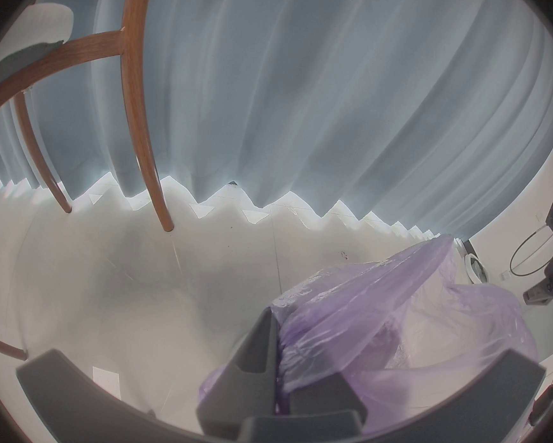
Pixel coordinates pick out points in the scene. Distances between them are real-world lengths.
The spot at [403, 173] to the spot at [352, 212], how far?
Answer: 25.3 centimetres
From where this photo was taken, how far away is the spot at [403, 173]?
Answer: 44.4 centimetres
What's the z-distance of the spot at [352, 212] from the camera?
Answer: 64.4 centimetres
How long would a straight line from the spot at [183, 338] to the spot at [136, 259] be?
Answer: 21.2 centimetres
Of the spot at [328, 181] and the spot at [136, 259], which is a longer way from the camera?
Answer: The spot at [328, 181]
